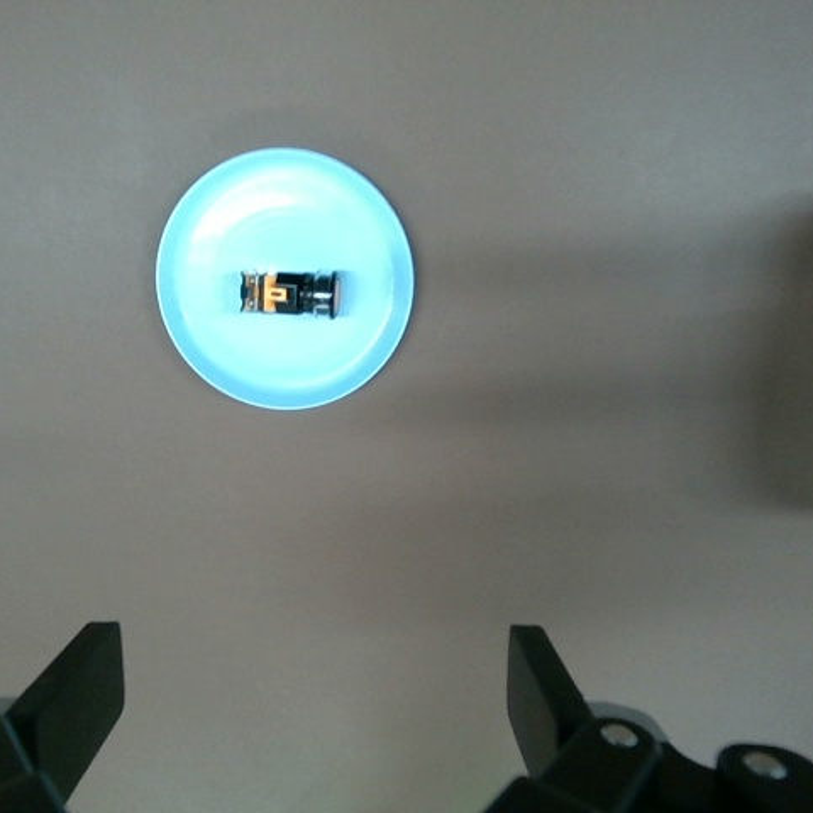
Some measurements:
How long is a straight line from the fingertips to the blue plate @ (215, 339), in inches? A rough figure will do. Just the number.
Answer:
14
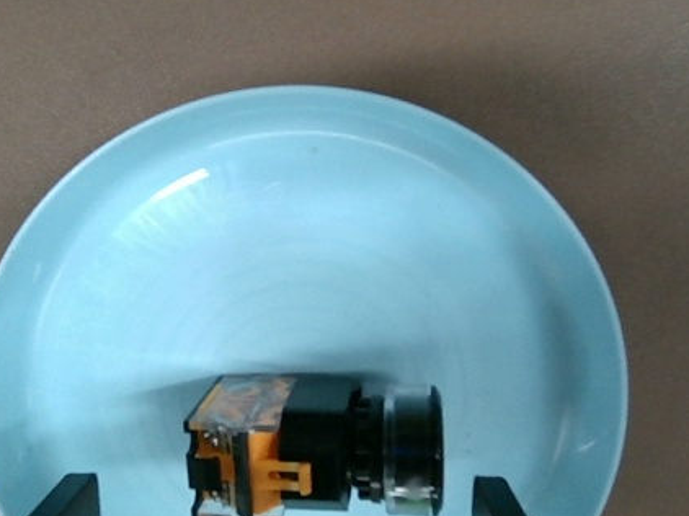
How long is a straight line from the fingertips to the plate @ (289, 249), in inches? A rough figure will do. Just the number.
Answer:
3
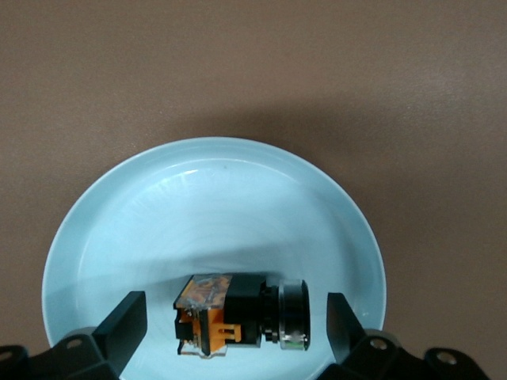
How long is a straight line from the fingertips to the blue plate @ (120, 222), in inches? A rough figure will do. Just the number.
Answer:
3
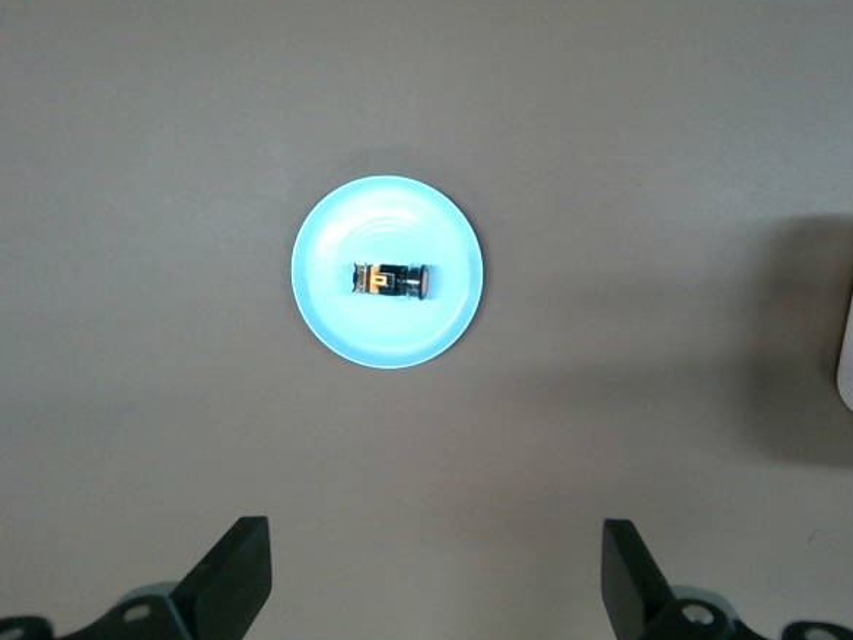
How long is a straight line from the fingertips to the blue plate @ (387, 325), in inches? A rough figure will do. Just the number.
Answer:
16
